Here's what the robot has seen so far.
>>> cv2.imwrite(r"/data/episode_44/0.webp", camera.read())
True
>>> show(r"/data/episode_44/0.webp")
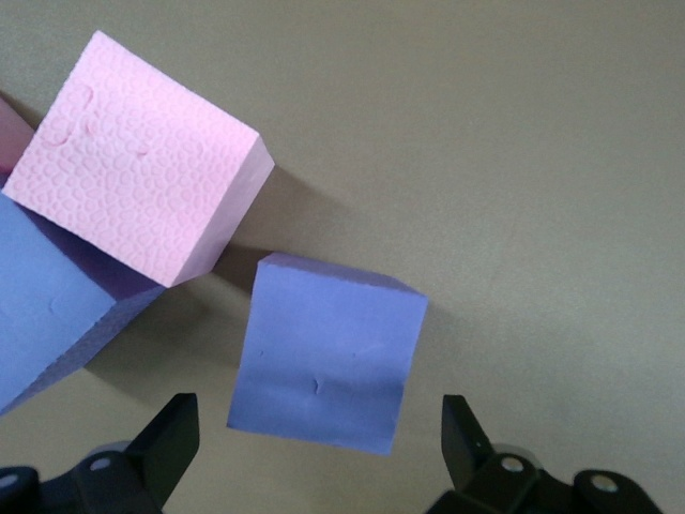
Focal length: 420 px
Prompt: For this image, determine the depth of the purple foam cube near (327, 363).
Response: 132 mm

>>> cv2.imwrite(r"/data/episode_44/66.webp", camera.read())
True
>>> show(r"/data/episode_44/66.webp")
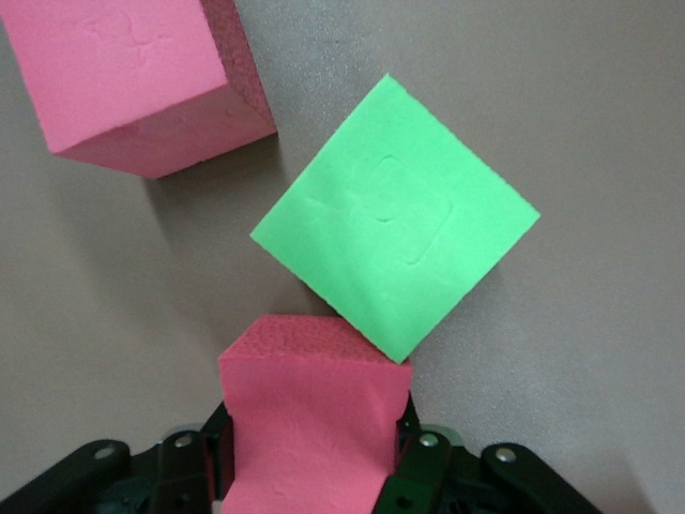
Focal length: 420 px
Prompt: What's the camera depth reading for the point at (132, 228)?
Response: 186 mm

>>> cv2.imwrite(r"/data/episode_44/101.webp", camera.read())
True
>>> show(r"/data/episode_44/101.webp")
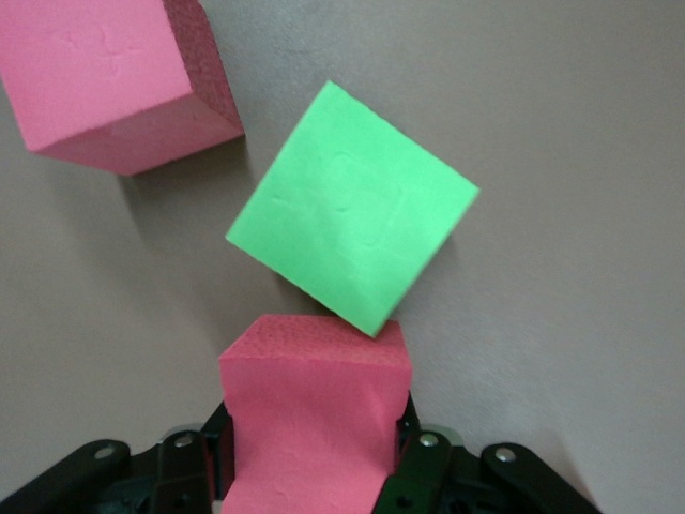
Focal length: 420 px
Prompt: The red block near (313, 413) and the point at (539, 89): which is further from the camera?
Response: the point at (539, 89)

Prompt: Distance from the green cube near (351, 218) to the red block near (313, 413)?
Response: 62 mm

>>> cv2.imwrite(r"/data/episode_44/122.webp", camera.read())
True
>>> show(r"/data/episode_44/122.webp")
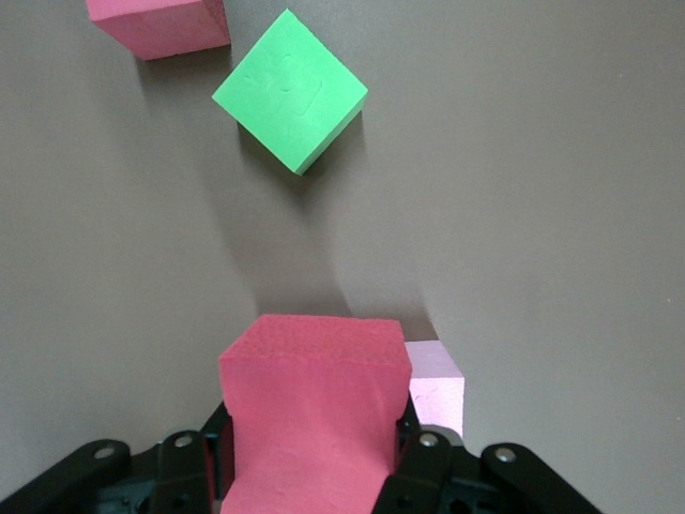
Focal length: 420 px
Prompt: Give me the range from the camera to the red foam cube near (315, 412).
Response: 125 mm

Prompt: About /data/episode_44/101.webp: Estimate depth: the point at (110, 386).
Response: 206 mm

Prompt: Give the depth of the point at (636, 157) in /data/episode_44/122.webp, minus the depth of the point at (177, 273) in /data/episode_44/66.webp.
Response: 109 mm

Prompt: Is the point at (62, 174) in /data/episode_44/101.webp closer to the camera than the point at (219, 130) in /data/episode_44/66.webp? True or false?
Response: false

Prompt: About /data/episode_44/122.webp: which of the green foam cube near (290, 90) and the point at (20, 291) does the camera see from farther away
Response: the point at (20, 291)

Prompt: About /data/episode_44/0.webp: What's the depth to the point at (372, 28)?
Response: 196 mm

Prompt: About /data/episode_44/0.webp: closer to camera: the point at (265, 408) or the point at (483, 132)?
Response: the point at (265, 408)

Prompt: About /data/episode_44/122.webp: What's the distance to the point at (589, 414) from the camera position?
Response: 330 mm

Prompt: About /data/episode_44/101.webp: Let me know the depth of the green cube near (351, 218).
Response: 135 mm

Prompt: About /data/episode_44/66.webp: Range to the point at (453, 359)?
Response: 184 mm

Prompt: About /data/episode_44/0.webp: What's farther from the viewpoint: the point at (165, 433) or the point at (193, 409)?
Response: the point at (193, 409)

